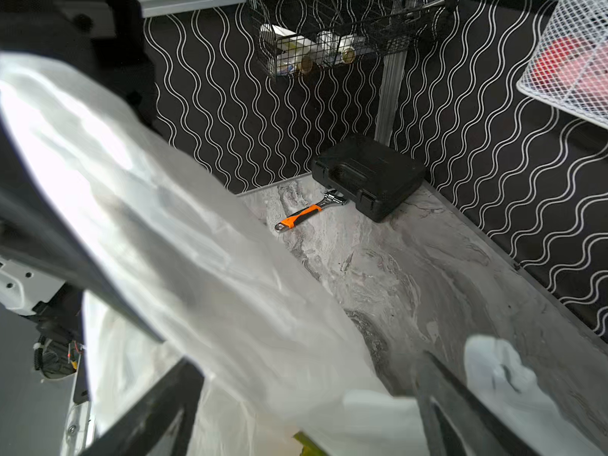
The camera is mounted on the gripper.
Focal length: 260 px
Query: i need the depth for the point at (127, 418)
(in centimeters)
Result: 6.2 cm
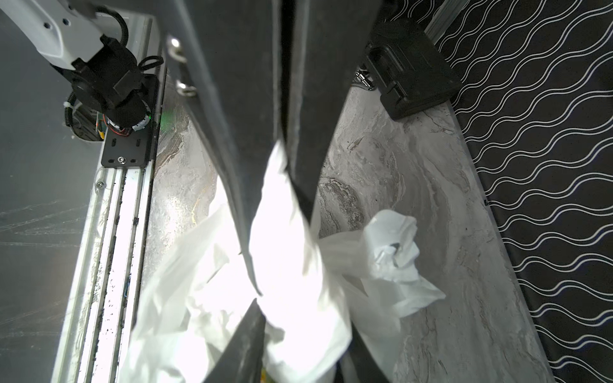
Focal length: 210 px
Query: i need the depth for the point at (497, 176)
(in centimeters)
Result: 50.4 cm
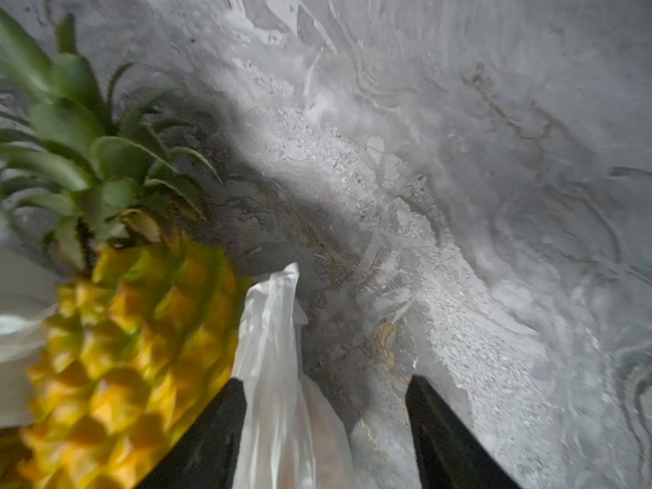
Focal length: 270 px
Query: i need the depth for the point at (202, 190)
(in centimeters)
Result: 19.3 cm
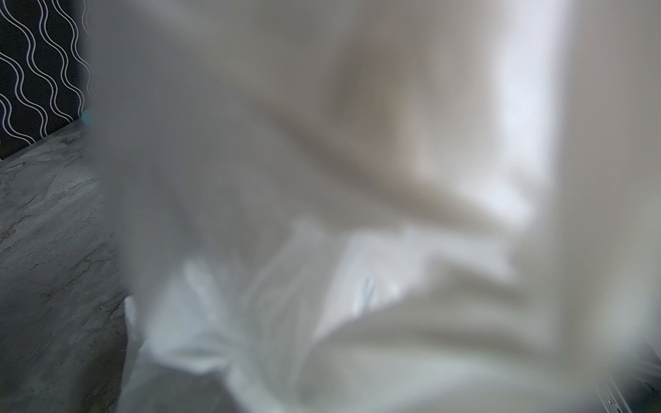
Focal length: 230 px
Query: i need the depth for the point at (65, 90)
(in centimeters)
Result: 45.9 cm
